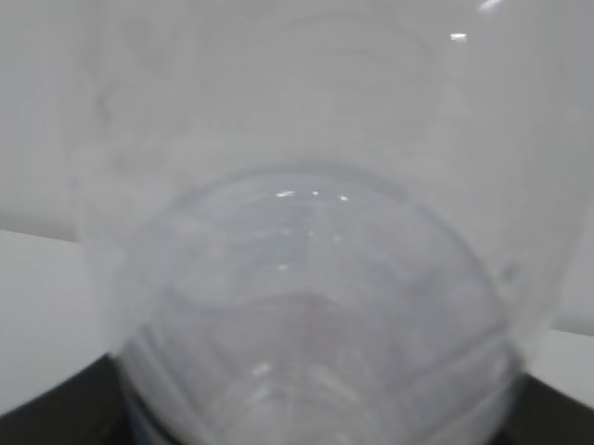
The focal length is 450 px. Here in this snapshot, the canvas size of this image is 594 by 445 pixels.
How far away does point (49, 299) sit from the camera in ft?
0.949

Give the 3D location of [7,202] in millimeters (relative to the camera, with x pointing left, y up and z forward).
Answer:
(216, 2, 341)

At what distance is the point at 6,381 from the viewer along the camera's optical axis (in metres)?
0.238

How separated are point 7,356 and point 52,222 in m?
0.118

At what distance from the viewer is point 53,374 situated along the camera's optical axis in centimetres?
24.5

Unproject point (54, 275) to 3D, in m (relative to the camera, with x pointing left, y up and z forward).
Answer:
(0.164, -0.047, 0.308)

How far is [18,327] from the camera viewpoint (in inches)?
10.58

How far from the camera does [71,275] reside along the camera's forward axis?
310 millimetres

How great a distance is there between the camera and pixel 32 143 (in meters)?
0.310

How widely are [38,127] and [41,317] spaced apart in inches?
4.84

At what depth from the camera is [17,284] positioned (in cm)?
29.8

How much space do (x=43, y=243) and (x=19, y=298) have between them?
0.195 ft

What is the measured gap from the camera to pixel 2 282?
0.298 m

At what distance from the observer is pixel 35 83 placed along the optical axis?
0.935 feet

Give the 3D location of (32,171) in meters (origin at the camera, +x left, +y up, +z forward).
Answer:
(0.188, 0.024, 0.323)
